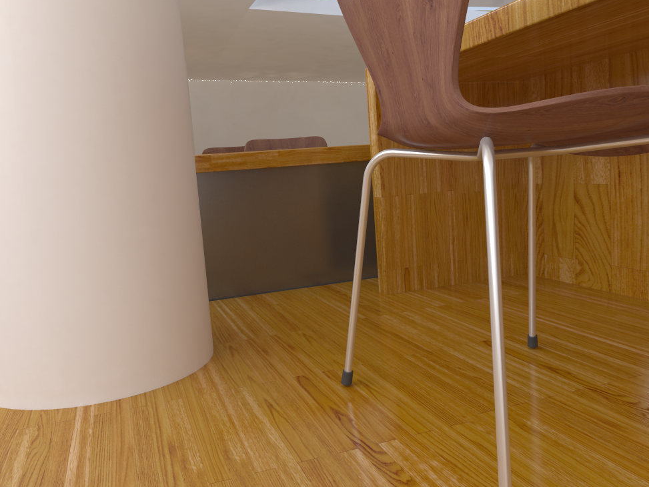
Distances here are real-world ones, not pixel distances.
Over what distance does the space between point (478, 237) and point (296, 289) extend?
0.54 metres

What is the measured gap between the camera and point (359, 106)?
1339 cm

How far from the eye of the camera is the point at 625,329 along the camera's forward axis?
114 cm

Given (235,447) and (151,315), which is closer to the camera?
(235,447)

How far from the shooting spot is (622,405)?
81 centimetres

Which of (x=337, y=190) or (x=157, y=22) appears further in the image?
(x=337, y=190)

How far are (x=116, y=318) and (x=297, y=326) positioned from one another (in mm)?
475

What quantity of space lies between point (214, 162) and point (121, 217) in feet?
2.35

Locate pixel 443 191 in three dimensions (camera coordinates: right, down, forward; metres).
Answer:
(0.32, -0.14, 1.62)

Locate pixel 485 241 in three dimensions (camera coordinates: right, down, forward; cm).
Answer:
(45, -1, 168)

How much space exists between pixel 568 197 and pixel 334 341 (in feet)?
2.53

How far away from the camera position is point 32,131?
2.91 ft

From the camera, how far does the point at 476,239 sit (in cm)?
167

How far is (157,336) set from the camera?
1.00 meters

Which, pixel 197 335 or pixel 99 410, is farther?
pixel 197 335

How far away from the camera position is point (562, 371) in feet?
3.11

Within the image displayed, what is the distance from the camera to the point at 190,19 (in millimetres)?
8071

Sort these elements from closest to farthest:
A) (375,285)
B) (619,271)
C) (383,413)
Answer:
(383,413) → (619,271) → (375,285)

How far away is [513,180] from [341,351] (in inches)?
33.5

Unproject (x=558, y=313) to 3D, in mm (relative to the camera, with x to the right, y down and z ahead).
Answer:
(507, 152, 1284)

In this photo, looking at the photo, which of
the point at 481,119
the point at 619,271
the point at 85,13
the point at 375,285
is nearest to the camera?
the point at 481,119

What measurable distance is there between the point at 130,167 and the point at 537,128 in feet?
2.07

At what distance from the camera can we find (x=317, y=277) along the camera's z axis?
178cm
